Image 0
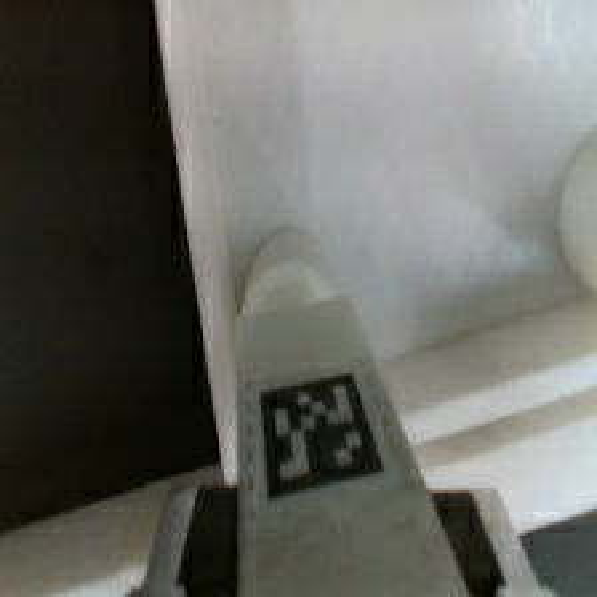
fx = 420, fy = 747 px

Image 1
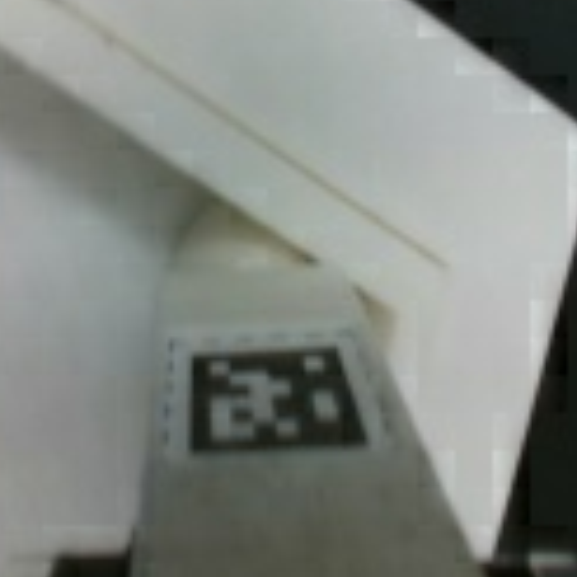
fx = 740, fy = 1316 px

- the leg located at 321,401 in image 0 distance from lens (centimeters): 7.8
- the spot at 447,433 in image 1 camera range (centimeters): 13.6
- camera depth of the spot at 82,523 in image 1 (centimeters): 15.7
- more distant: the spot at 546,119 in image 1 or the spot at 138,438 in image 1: spot at 138,438 in image 1
